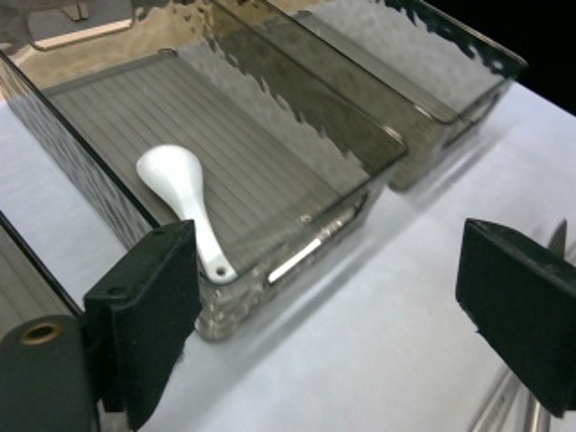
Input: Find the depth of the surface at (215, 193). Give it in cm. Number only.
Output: 28.4
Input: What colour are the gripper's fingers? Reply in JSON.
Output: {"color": "black"}
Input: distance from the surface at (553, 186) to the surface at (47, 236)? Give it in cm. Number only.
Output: 41.8
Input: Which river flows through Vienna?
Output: The Danube flows through Vienna.
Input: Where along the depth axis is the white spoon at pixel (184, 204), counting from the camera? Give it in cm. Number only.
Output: 25.7
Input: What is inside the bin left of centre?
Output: It is a white spoon.
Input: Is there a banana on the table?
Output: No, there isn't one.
